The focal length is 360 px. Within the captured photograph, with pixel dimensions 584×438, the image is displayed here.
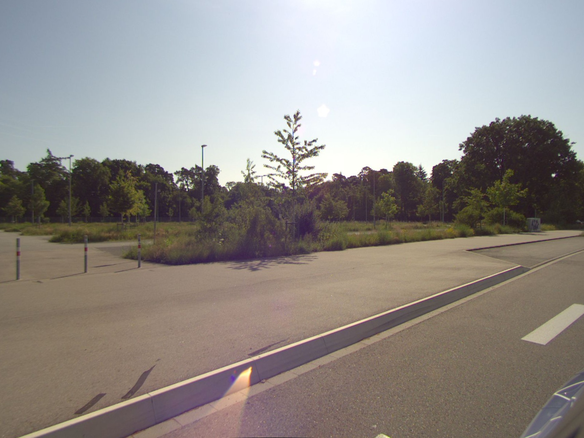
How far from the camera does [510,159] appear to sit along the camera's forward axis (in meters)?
63.6

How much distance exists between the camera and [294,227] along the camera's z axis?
17.2 m

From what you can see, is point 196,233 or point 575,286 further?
point 196,233

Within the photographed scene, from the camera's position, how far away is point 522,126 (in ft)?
216

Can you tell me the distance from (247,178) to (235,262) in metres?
27.3

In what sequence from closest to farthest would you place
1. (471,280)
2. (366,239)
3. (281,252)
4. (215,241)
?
(471,280)
(215,241)
(281,252)
(366,239)

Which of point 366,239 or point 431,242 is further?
point 431,242

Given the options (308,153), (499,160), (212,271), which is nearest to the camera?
(212,271)

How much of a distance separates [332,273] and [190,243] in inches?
231

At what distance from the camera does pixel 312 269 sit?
9.73 m

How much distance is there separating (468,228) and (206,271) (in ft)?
79.8

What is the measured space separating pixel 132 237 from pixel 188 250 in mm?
20060

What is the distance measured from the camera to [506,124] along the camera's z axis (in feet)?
219

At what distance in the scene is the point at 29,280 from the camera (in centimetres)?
815

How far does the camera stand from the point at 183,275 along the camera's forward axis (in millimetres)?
8843

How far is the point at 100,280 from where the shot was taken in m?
8.03

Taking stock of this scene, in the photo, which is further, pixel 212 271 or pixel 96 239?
pixel 96 239

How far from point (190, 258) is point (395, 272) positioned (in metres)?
6.34

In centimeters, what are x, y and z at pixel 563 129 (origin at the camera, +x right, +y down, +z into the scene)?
(4912, -1569, 6814)

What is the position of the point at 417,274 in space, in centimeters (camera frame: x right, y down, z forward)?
(292, 125, 865)

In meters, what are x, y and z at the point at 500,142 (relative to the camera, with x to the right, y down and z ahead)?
(38.28, -13.50, 68.43)

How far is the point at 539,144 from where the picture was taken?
63454 millimetres

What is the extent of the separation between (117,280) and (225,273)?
2.49m
